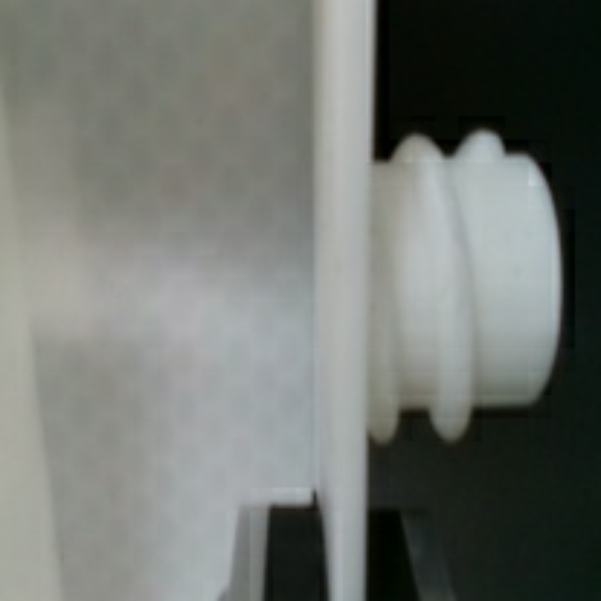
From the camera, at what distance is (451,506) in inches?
4.23

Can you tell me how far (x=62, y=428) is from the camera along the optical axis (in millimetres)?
100

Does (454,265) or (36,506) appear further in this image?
(36,506)

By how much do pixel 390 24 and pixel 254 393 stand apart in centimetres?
5.1

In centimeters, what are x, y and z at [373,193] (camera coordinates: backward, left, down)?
(-6.1, -1.0, -0.8)

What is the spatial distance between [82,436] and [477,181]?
85mm

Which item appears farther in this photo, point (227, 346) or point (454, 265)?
point (227, 346)

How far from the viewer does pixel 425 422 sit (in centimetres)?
10.3

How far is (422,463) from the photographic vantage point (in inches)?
4.13

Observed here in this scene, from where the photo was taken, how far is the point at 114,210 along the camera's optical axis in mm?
92

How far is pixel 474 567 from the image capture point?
11.1 cm

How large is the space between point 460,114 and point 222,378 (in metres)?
0.058

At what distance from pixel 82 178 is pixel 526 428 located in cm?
10.0

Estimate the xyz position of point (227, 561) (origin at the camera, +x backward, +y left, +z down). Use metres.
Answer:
(-0.107, 0.017, 0.034)

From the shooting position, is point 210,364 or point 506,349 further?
point 210,364

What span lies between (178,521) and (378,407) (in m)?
0.061

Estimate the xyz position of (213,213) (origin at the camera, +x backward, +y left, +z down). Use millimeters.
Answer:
(-93, 18, -10)

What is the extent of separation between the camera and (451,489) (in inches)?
4.20

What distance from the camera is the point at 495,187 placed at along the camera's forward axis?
62mm

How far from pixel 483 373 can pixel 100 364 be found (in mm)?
76

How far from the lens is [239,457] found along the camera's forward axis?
0.103 m
